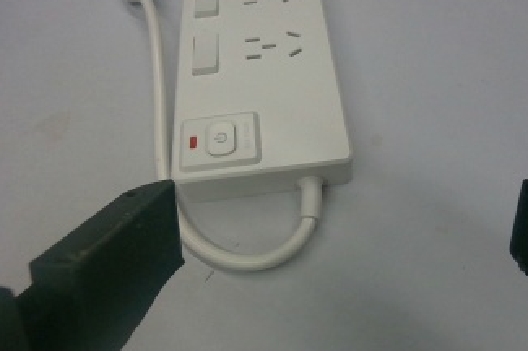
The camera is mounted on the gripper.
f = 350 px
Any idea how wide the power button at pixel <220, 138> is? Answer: About 14mm
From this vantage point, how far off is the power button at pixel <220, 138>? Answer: About 169mm
